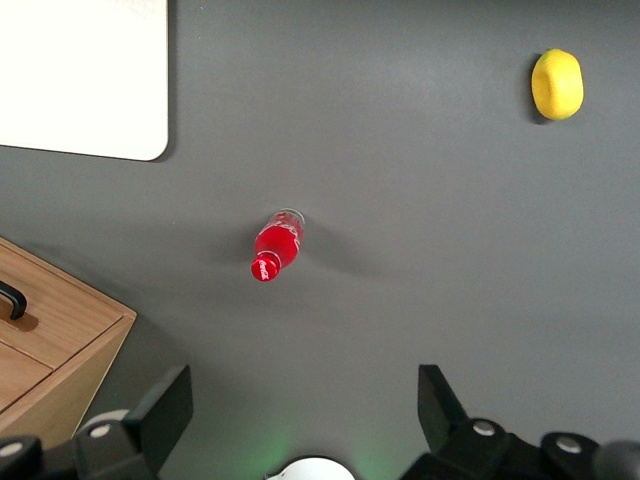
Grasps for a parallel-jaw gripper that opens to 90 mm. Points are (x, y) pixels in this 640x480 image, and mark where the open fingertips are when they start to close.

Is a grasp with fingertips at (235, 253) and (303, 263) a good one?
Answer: Yes

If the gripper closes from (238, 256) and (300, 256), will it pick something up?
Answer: Yes

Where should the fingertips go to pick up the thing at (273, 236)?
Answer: [[252, 240], [293, 270]]

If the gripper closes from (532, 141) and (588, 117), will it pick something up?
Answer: No

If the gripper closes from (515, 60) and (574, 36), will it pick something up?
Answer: No

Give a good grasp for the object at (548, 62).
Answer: [[523, 104], [583, 66]]

